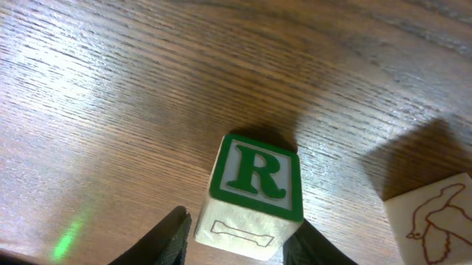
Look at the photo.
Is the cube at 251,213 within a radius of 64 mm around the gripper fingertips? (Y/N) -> Y
